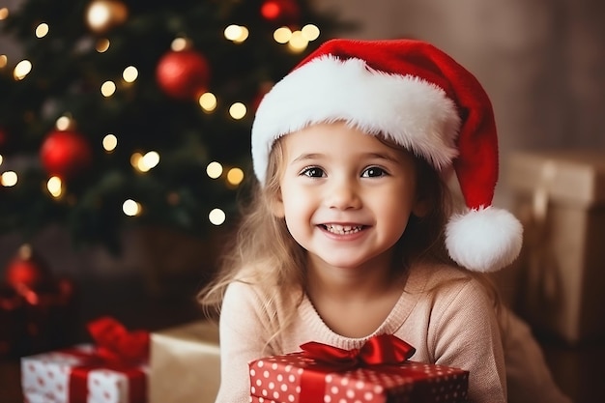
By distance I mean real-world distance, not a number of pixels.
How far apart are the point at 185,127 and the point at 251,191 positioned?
496 millimetres

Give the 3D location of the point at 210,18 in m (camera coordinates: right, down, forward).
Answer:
(-0.24, -0.48, 2.30)

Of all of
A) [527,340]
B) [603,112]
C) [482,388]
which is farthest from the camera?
[603,112]

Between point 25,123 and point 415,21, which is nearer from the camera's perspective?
point 25,123

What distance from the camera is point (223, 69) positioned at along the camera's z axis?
2.37m

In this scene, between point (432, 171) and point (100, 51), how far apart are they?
117cm

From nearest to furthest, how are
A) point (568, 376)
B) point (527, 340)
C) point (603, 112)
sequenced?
point (527, 340) → point (568, 376) → point (603, 112)

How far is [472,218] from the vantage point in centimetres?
132

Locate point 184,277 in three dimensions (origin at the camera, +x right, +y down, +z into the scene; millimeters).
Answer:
(-384, 247, 2867)

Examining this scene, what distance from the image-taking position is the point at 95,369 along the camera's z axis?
177 cm

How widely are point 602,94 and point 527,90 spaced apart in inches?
10.3

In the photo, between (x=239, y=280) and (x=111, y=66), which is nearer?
(x=239, y=280)

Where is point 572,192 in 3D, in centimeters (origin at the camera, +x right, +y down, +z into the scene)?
(71, -2, 233)

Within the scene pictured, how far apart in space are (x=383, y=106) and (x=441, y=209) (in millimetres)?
255

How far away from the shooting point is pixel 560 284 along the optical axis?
2426mm

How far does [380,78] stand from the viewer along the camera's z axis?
4.19ft

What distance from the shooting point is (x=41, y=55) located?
2.28 m

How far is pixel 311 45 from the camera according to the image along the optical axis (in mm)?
2391

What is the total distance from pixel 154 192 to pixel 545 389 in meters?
1.07

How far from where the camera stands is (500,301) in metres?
1.57

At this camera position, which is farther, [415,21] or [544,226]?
[415,21]

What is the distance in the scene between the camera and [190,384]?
1724mm

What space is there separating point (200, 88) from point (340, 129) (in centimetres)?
100
